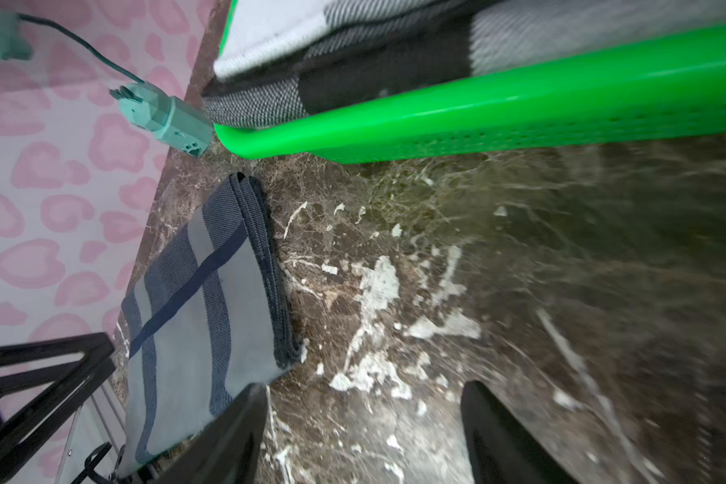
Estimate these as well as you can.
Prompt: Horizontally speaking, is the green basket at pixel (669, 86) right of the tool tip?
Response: yes

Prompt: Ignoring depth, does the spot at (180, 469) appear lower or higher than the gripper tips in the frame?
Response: lower

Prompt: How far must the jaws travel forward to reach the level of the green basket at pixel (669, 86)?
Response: 1.4 centimetres

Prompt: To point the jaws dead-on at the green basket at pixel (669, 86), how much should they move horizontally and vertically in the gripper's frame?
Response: right: 7.6 centimetres, up: 9.0 centimetres

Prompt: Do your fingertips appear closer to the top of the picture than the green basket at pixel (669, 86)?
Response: no

